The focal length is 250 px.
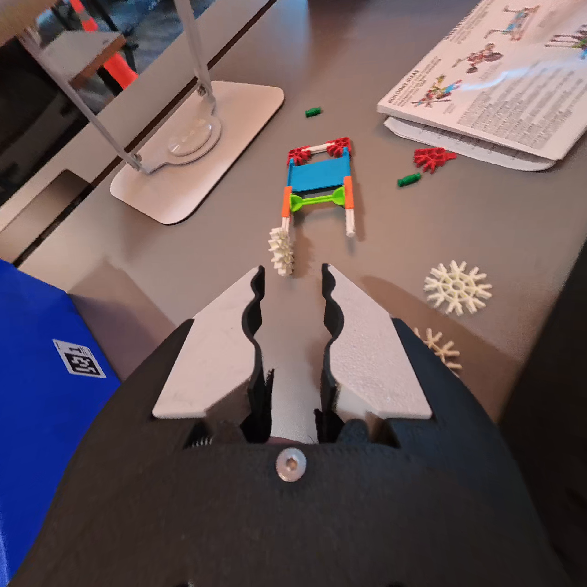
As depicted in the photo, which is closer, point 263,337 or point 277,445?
point 277,445

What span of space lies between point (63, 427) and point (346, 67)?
0.425 meters

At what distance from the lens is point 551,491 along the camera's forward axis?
0.351 feet

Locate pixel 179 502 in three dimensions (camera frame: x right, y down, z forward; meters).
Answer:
(-0.020, 0.037, 0.044)

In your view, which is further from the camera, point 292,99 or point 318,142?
point 292,99

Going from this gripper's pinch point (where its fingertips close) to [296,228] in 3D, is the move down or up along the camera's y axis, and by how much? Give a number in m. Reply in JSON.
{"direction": "up", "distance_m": 0.044}

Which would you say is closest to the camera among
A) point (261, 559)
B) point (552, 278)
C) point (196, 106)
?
point (261, 559)

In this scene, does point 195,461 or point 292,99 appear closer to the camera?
point 195,461

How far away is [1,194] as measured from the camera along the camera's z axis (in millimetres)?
978

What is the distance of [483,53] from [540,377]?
0.876 feet

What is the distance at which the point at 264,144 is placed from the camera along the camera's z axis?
28.3 centimetres

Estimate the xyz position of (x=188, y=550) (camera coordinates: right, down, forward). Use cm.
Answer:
(-1.7, 4.1, 3.9)

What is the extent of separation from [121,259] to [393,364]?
1.004ft

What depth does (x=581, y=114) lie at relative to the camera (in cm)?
16.8

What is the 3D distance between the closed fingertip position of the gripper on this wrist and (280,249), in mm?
41

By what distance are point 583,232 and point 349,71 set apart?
0.288m

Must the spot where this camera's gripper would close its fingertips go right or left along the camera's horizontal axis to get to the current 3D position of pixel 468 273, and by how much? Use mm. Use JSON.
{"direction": "right", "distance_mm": 121}

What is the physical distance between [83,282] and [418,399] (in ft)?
1.137

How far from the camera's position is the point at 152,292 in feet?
0.801

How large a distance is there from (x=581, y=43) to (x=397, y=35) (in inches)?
7.33

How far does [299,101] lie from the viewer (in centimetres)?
29.7

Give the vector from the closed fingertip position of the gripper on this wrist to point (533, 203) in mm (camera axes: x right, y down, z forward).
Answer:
(172, -49, 25)

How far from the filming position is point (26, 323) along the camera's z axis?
179 mm

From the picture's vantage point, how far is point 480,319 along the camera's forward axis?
0.517 ft

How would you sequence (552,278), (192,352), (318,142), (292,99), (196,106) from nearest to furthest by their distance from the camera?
1. (192,352)
2. (552,278)
3. (318,142)
4. (292,99)
5. (196,106)

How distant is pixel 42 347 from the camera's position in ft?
0.568

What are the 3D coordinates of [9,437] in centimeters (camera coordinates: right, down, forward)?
(-12.3, 6.2, 10.7)
